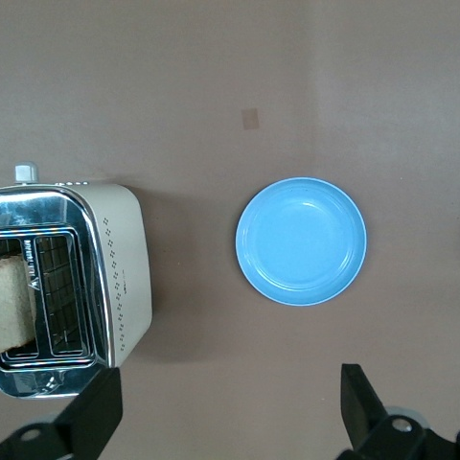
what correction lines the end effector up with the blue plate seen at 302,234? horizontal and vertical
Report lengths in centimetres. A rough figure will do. right by 8 centimeters and up by 3 centimeters
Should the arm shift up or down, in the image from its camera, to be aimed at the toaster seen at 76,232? up
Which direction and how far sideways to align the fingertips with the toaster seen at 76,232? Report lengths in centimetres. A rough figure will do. left by 19 centimeters
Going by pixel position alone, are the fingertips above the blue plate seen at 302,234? no
